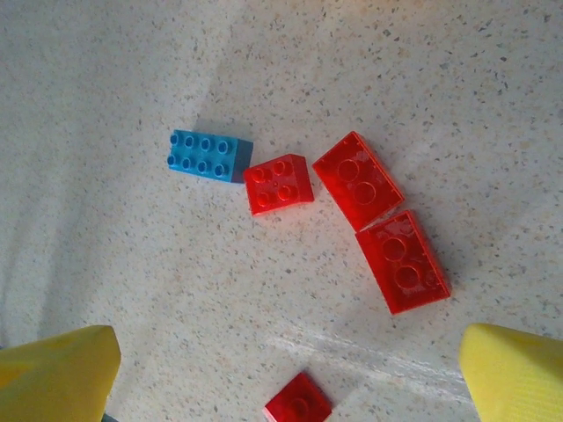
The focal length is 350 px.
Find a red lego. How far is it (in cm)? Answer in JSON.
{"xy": [353, 173], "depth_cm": 19.2}
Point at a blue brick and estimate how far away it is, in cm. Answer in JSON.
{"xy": [208, 156], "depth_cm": 24.8}
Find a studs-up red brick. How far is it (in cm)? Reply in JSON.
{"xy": [278, 184], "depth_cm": 22.1}
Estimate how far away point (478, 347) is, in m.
0.085
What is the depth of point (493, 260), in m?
0.178
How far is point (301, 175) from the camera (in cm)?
22.1
